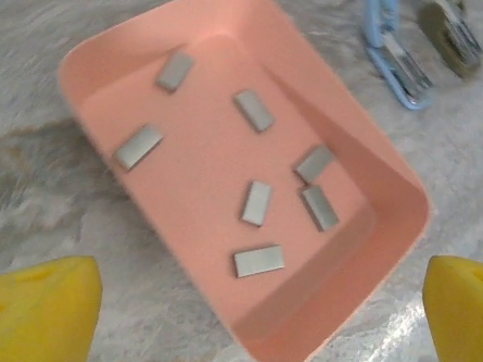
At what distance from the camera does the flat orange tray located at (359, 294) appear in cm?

20.7

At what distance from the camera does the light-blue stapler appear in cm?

31.5

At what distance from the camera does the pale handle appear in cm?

33.4

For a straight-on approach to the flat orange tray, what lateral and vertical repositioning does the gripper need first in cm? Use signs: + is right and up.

(4.8, -9.4)

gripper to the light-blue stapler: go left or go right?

right

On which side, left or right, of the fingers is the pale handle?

right

